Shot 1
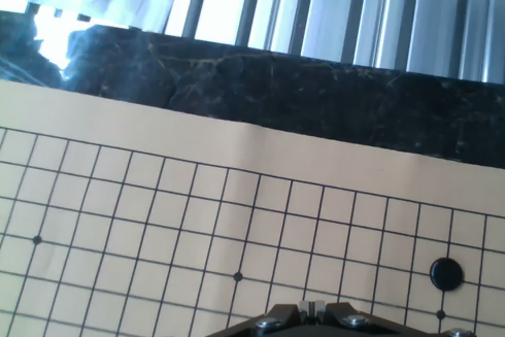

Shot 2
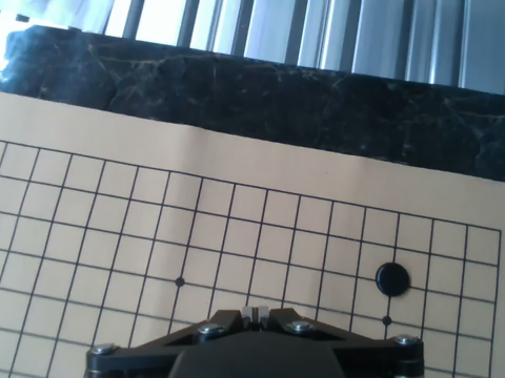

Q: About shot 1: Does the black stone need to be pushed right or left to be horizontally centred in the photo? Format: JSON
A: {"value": "left"}
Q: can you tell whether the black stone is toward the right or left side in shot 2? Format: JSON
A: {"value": "right"}
